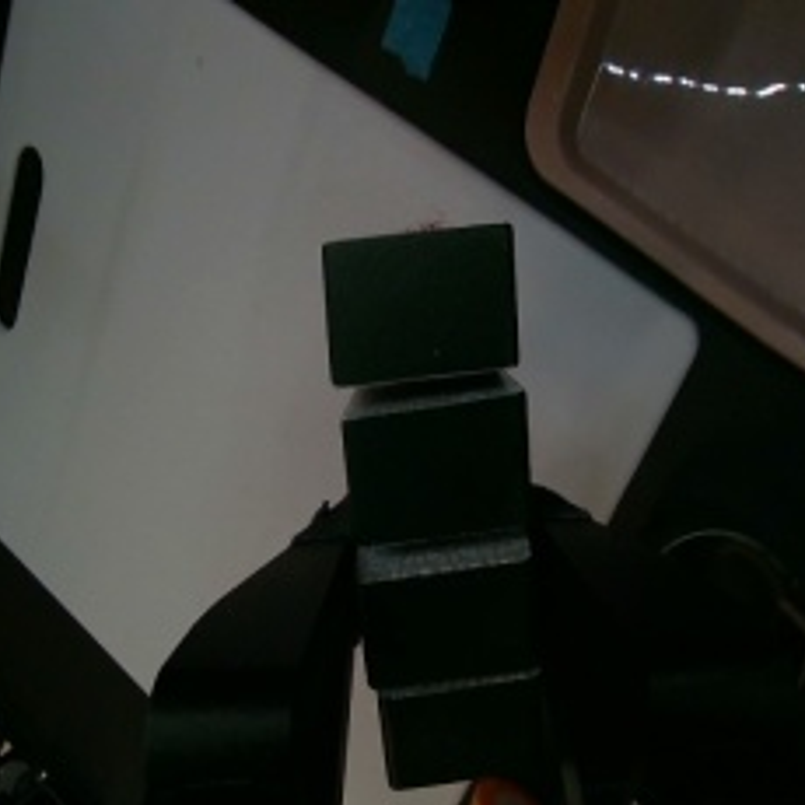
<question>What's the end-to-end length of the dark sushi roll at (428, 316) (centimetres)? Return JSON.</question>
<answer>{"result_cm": 3.5}</answer>
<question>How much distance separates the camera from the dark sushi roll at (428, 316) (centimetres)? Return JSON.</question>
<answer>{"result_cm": 10.1}</answer>
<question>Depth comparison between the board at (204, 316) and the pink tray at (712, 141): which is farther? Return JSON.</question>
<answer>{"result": "board"}</answer>
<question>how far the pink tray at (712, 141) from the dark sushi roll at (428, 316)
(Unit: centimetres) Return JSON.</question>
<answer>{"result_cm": 15.4}</answer>
